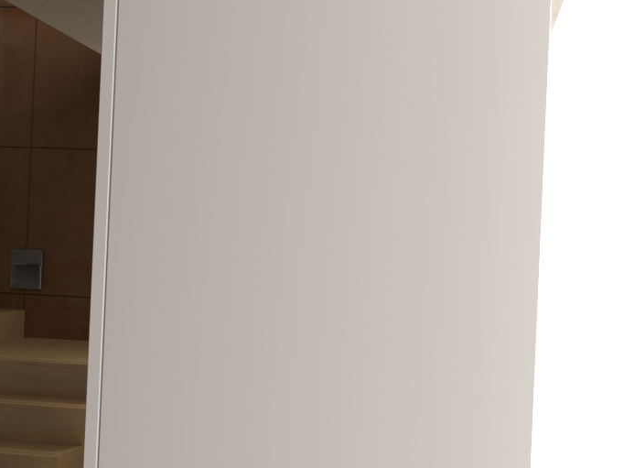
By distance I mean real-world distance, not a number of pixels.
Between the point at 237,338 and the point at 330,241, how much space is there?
0.18 metres

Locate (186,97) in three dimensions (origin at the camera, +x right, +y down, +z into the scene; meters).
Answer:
(-0.17, -0.18, 1.11)

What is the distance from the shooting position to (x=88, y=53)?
5474mm

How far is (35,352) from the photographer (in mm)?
4762

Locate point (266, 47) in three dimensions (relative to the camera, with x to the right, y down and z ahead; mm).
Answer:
(-60, -248, 1094)

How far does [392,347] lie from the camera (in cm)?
105

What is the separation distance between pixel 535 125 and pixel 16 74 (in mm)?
5148

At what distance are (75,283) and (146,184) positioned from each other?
4534mm

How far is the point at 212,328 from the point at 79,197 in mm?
4591

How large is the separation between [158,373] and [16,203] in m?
4.78

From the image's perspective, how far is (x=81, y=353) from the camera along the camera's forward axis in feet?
15.6

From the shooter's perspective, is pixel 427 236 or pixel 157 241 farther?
pixel 157 241

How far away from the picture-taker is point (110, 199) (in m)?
1.13

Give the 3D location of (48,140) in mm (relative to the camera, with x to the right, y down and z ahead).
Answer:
(-1734, -615, 5506)

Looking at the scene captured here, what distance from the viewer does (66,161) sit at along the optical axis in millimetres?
5477

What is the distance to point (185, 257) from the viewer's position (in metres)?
1.11

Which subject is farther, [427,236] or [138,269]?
[138,269]

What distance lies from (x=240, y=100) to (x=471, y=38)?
12.4 inches

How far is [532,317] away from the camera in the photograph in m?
1.02

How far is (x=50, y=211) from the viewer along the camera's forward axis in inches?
216
